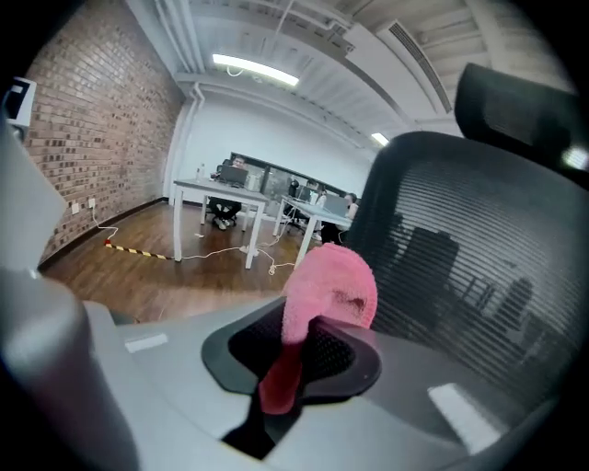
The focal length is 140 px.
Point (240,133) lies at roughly 245 cm from the camera.
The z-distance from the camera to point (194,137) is 213 cm.
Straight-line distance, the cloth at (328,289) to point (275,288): 125 cm.
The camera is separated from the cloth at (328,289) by 9 cm.
